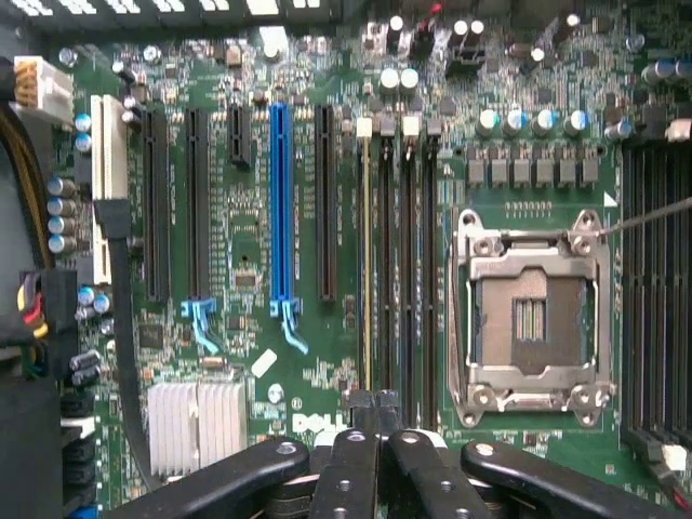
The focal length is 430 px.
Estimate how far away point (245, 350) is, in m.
0.21
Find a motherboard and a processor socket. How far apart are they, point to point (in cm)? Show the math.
Motherboard: pixel (385, 215), depth ≈ 20.1 cm
Processor socket: pixel (530, 337), depth ≈ 19.9 cm
Offset across the image ≈ 8.9 cm
Depth offset = 20.1 − 19.9 = 0.2 cm
Straight-line distance = √(offset across the image² + depth offset²) = √(8.9² + 0.2²) = 8.9 cm
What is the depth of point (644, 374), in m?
0.20
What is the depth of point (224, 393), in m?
0.20
